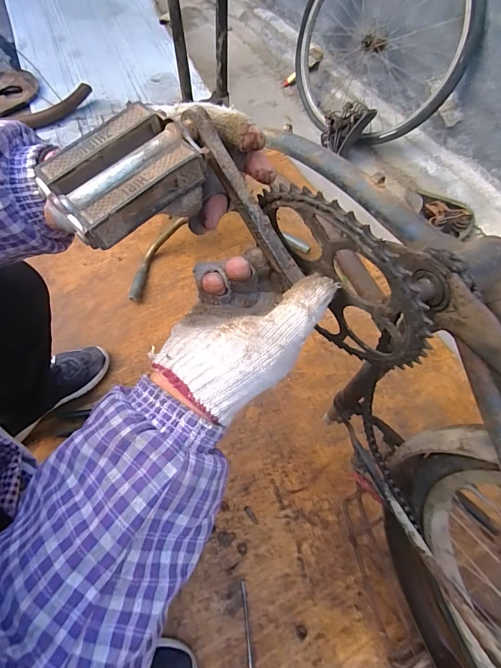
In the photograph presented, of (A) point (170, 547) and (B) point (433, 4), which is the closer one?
(A) point (170, 547)

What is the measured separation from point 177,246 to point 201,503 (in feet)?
2.85

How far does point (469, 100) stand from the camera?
1.11 metres

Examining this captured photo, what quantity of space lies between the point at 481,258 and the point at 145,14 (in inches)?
76.13

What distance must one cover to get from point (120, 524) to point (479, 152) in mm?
1393

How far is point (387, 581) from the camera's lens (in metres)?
0.77

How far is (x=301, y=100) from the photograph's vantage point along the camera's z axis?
1.40 m

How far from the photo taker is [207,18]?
1.57 m

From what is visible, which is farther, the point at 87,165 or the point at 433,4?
the point at 433,4

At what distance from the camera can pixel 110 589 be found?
219 millimetres

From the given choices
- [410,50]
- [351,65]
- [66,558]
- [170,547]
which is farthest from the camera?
[351,65]

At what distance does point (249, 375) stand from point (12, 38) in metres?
1.92

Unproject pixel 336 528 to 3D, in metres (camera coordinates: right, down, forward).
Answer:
(0.157, 0.359, 0.793)

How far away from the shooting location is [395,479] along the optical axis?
1.848 feet

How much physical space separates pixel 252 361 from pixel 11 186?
0.731 feet

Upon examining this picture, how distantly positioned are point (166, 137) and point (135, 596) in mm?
269

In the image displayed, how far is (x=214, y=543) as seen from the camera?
0.75m

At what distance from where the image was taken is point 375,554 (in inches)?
30.92

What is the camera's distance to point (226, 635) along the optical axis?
70.7 centimetres

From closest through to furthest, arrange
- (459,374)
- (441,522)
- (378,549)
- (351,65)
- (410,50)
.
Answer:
1. (441,522)
2. (378,549)
3. (459,374)
4. (410,50)
5. (351,65)

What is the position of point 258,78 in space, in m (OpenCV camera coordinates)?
(0.031, -1.073, 1.480)

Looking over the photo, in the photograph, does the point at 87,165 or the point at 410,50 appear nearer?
the point at 87,165

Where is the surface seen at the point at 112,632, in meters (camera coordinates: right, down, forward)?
(-0.075, 0.155, 0.220)
